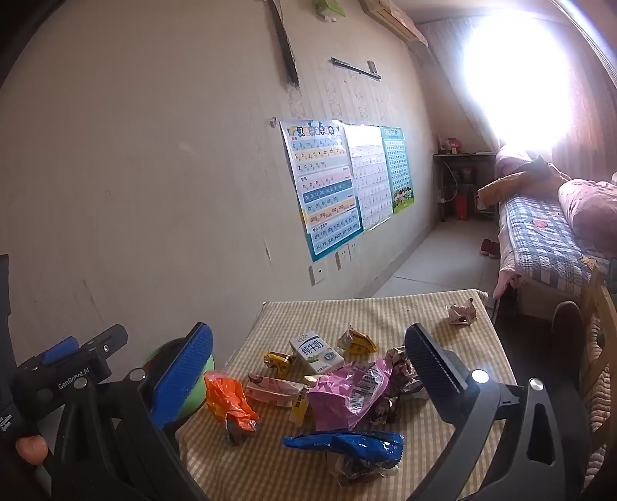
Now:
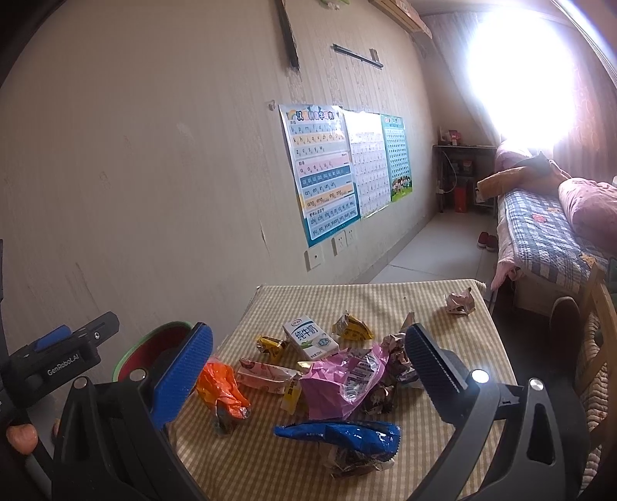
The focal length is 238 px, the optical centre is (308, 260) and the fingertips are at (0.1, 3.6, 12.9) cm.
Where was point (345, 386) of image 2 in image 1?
[350, 399]
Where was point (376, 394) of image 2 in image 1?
[381, 405]
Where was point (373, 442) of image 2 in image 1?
[378, 451]
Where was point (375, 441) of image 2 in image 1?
[380, 449]
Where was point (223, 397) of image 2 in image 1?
[233, 410]
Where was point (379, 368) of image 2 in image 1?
[383, 380]
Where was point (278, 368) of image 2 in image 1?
[286, 382]
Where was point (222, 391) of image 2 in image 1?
[232, 405]
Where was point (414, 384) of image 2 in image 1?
[417, 395]
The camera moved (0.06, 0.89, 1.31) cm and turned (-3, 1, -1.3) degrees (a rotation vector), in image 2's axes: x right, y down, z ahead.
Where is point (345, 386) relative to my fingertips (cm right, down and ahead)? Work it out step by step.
Match in image 1: (350, 399)
Lens distortion: too large to triangulate
Depth ≈ 24.1 cm
Right of the camera ≈ 4.2 cm
Down from the camera ≈ 14.4 cm
From the fingertips = (right, down, depth) − fingertips = (4.2, 14.4, 24.1) − (0.1, 3.6, 12.9) = (4.1, 10.8, 11.2) cm
If I closed now, would that point be between the fingertips? no
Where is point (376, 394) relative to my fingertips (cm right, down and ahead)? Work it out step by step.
Match in image 1: (381, 405)
Lens distortion: too large to triangulate
Depth ≈ 26.2 cm
Right of the camera ≈ 8.8 cm
Down from the camera ≈ 17.3 cm
From the fingertips = (right, down, depth) − fingertips = (8.8, 17.3, 26.2) − (0.1, 3.6, 12.9) = (8.7, 13.7, 13.3) cm
If I closed now, would that point be between the fingertips? no
